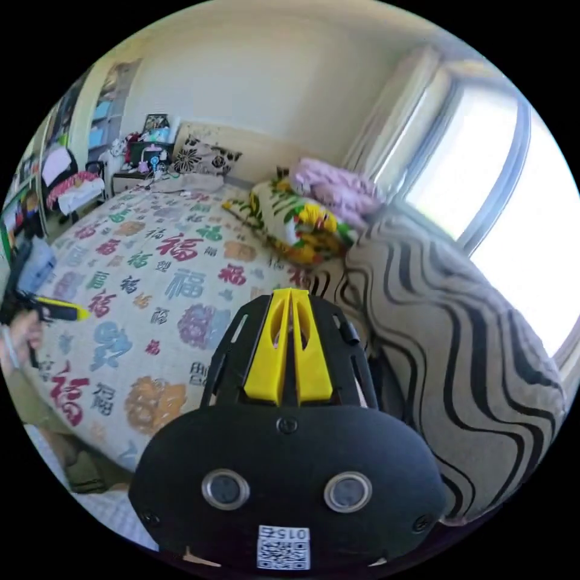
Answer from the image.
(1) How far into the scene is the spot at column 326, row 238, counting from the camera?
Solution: Relative to the camera, the spot at column 326, row 238 sits at a depth of 71.5 cm.
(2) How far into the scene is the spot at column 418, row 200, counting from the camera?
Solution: Relative to the camera, the spot at column 418, row 200 sits at a depth of 82.5 cm.
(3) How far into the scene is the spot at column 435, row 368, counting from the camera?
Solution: Relative to the camera, the spot at column 435, row 368 sits at a depth of 23.8 cm.
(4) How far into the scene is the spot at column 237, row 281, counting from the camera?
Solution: Relative to the camera, the spot at column 237, row 281 sits at a depth of 58.4 cm.
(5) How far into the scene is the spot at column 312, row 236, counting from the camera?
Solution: Relative to the camera, the spot at column 312, row 236 sits at a depth of 71.2 cm.
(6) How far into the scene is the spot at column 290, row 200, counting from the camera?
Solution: Relative to the camera, the spot at column 290, row 200 sits at a depth of 70.6 cm.
